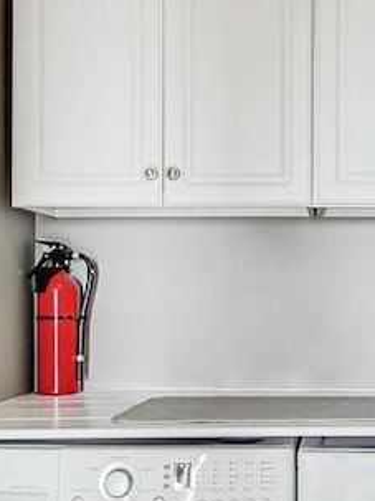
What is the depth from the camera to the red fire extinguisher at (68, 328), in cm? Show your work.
Edge pixels: (63, 243), (63, 396)
Real span across the line of sight ~ 37.5 cm
Span in the image = 396 - 243 = 153 px
Focal length ~ 920 px
Depth = focal length * real span / span in the image = 920 * 37.5 / 153 = 225.5 cm
